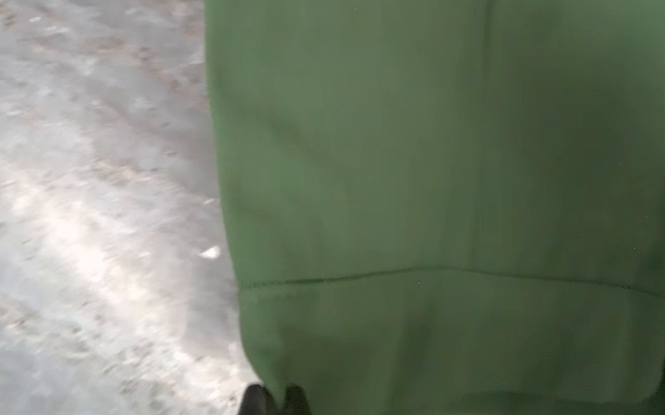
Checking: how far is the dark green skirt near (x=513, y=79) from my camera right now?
around 6.1in

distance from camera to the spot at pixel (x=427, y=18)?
around 5.8in

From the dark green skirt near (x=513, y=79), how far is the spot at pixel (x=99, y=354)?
around 6.7in

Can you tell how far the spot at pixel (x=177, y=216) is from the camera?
around 5.7in

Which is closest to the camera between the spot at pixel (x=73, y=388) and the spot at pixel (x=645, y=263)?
the spot at pixel (x=73, y=388)

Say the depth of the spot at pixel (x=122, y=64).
around 5.3in

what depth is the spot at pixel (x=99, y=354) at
around 5.7in

